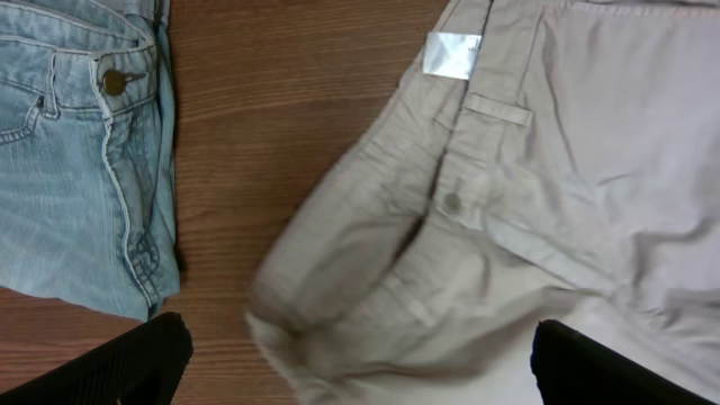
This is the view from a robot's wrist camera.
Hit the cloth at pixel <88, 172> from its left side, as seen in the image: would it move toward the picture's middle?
yes

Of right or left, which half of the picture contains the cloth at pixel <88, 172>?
left

